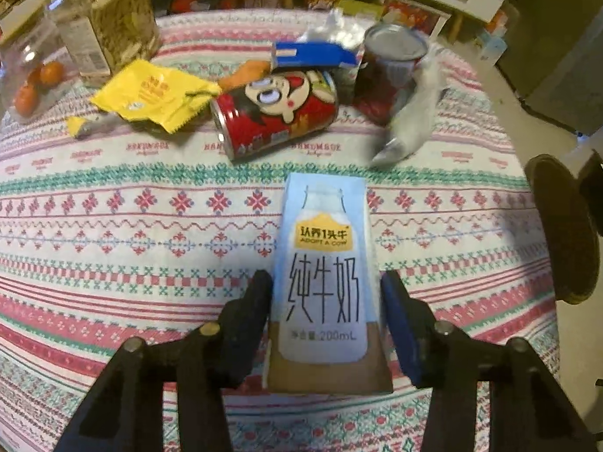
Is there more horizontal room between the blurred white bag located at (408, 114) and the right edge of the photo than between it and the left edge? no
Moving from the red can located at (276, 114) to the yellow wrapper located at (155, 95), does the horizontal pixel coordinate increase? no
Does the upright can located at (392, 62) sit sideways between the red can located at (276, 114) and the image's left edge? no
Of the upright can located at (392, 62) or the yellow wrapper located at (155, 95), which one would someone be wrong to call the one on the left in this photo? the upright can
